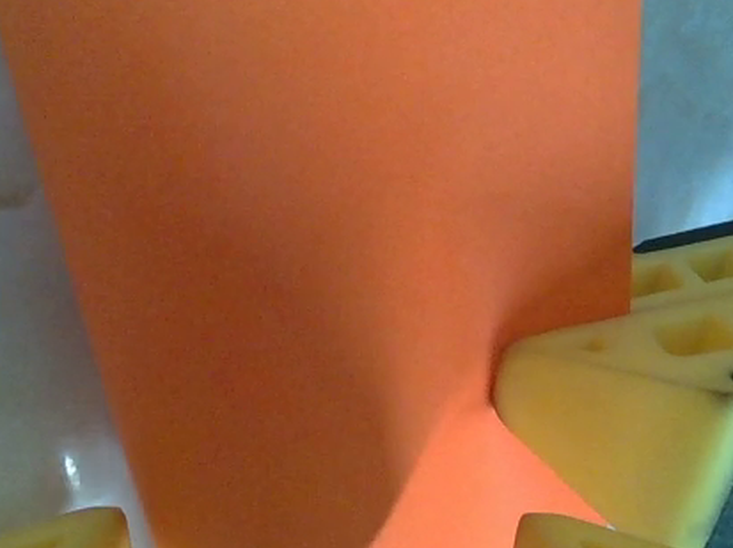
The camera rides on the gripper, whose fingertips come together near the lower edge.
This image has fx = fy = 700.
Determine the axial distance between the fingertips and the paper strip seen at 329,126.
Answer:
1.2 in
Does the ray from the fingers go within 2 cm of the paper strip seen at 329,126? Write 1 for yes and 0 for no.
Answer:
0
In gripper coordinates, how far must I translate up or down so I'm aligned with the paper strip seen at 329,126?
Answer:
up by 1.9 in
